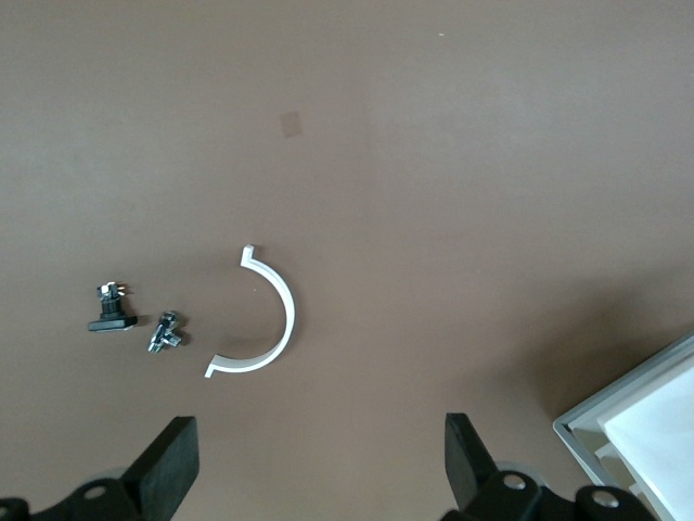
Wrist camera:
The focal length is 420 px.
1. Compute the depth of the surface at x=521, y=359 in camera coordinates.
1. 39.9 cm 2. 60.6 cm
2
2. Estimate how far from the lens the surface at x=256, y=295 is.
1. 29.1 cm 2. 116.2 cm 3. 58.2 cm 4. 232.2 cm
3
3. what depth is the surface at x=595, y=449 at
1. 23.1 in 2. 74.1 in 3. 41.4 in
1
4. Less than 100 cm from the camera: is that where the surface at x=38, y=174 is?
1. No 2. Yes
2
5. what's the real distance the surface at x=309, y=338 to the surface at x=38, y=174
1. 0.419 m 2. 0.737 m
1
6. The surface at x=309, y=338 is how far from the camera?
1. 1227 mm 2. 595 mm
2
